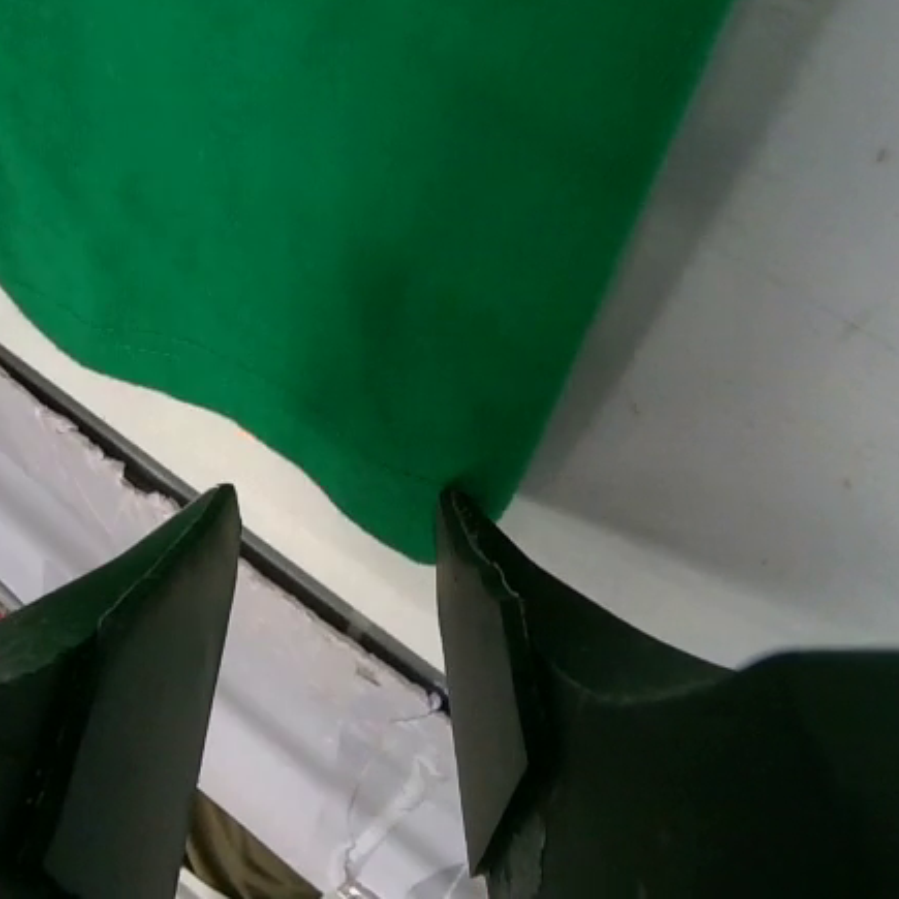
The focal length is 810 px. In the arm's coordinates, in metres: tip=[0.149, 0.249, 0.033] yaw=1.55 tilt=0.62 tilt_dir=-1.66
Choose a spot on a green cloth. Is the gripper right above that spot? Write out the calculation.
Green cloth: pixel (288, 156)
Going straight down, the gripper lands at: (373, 465)
Offset right in the picture ≈ -0.016 m
Offset up in the picture ≈ 0.061 m
Picture right, in the arm's axes = (cos(yaw), sin(yaw)) = (cos(1.55), sin(1.55)) = (0.021, 1.000)
Picture up, in the arm's axes = (-sin(yaw), cos(yaw)) = (-1.000, 0.021)
Move = offset right · picture right + offset up · picture up = -0.016 · (0.021, 1.000) + 0.061 · (-1.000, 0.021) = (-0.061, -0.015) m
Target = tip + move = (0.149, 0.249) + (-0.061, -0.015) = (0.088, 0.234) m
Length of the move = √((-0.061)² + (-0.015)²) = 0.063 m
Lined up (within 0.02 m)? 0.063 ≥ 0.02, so no
